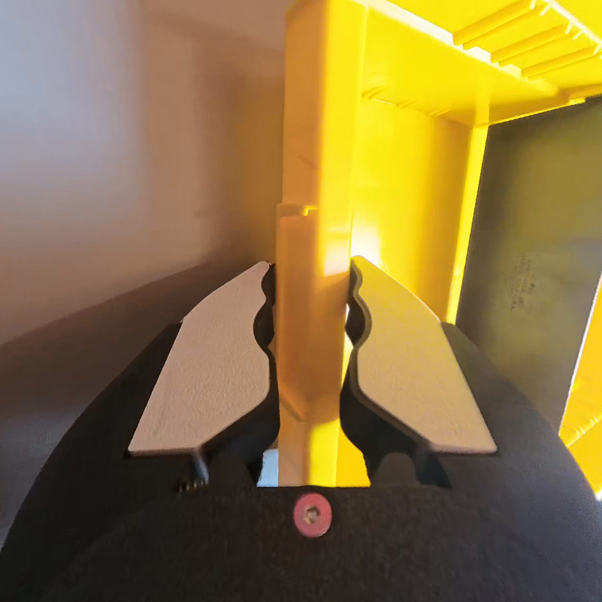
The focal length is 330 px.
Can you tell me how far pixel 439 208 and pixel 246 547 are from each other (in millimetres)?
196

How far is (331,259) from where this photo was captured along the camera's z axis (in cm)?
10.7

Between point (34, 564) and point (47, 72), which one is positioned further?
point (47, 72)

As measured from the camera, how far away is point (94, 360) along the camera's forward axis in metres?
0.128

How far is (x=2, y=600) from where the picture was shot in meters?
0.048

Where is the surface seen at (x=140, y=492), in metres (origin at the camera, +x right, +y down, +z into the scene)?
(-0.027, 0.032, 0.059)

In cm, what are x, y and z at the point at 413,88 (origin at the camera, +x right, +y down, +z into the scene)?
(5.0, -9.5, 13.8)

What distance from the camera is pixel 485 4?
3.53 inches

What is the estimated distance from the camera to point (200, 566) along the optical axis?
4.7 centimetres

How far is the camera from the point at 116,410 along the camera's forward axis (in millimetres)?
72

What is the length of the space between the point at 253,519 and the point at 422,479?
1.40 inches

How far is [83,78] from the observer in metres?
0.103

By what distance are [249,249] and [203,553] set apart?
0.380ft

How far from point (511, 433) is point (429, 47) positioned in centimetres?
12.3

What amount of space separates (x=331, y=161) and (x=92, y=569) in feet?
0.329

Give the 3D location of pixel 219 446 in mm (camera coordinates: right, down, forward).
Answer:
(-16, 28, 66)

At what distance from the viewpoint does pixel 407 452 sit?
0.212 feet

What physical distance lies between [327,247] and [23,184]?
3.83 inches

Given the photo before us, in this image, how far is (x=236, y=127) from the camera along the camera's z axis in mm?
130
